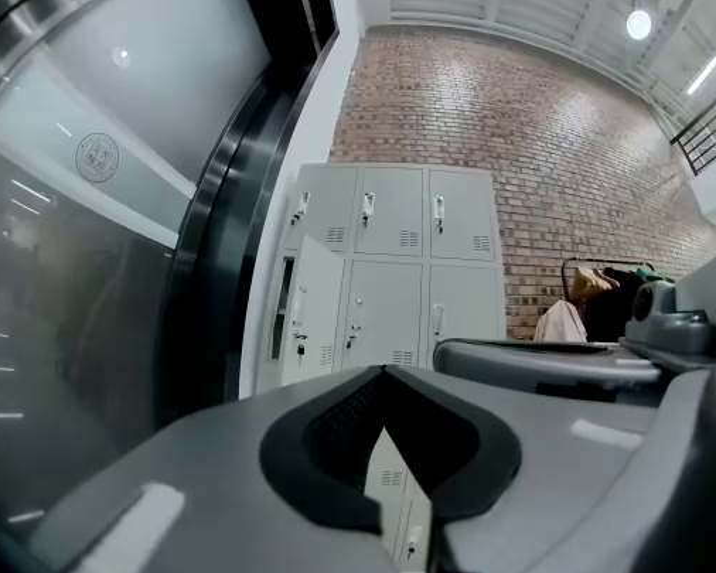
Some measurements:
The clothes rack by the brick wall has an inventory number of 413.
Query: Which is at less depth: point (439,176) or point (514,259)?
Result: point (439,176)
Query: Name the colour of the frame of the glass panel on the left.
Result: Black
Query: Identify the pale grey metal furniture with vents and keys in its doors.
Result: It is a set of lockers.
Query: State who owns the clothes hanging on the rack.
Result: I can't tell from the photo who owns the clothes.
Query: Which object lies further away from the lens, point (195,152) or point (245,149)?
Result: point (245,149)
Query: Seen from the camera, which is farther off, point (268,193) or the ajar door at (309,323)?
Result: point (268,193)
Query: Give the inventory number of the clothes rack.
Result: 413
